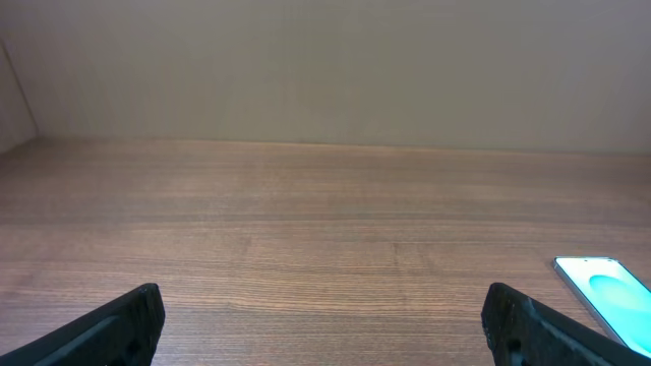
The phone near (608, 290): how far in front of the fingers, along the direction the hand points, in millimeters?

171 millimeters.

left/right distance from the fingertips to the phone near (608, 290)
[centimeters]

27.6 centimeters right.

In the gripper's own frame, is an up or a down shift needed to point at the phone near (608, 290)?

Down.

